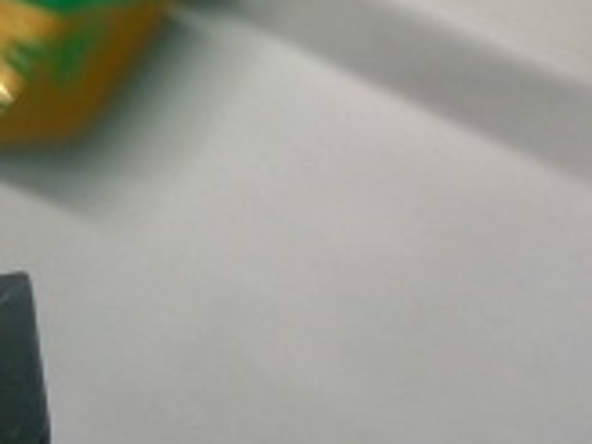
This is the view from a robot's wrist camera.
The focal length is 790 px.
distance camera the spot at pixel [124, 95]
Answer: 24 centimeters or so.
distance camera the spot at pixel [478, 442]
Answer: 16 centimeters or so.
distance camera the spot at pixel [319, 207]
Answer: 20 centimeters or so.
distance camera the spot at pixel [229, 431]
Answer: 17 centimeters or so.
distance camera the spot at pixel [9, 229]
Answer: 21 centimeters or so.
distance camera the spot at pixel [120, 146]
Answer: 23 centimeters or so.
